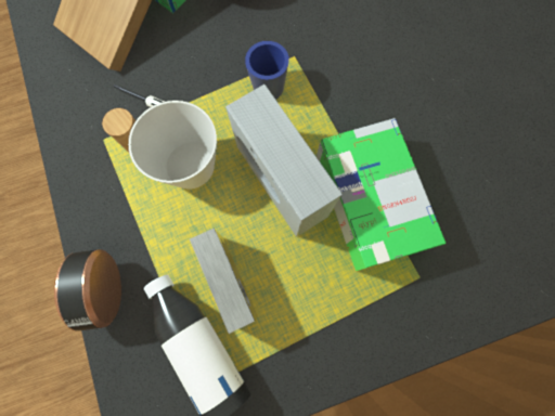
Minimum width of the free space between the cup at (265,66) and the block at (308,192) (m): 0.04 metres
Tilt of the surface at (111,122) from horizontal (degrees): 0°
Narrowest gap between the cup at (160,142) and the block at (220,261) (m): 0.06 metres
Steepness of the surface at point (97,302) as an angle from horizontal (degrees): 89°
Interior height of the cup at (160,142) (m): 0.08 metres
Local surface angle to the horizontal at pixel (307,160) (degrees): 0°
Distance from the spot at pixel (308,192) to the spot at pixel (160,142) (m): 0.21 metres
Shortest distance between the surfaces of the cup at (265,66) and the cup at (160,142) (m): 0.08 metres
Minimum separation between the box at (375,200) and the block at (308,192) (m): 0.01 metres
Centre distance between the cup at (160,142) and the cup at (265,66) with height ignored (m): 0.15 metres
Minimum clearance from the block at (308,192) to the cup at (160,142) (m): 0.02 metres
